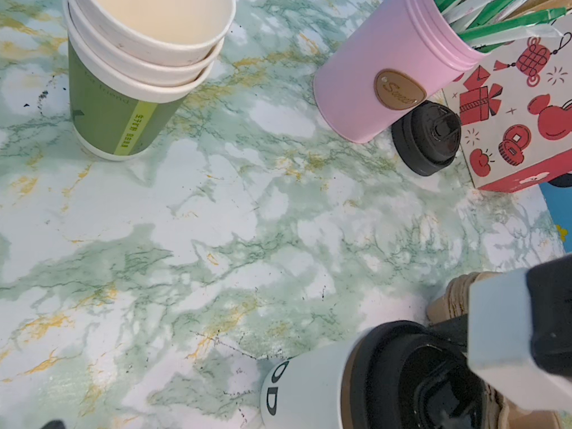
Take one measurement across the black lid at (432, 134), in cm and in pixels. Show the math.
Physical size ≈ 9.5 cm
Endpoints: (401, 158), (458, 117)
Size in pixels = sqrt((458 - 401)^2 + (158 - 117)^2) = 70 px
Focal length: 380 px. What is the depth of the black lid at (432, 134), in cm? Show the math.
Depth = focal length * physical size / size in pixels = 380 * 9.5 / 70 = 51.6 cm
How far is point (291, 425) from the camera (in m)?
0.254
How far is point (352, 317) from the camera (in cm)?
37.6
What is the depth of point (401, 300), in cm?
41.9
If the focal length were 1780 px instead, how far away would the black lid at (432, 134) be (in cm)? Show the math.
Depth = focal length * physical size / size in pixels = 1780 * 9.5 / 70 = 241.6 cm
